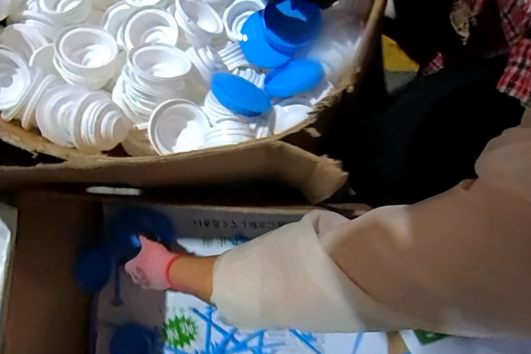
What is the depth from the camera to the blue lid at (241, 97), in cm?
42.5
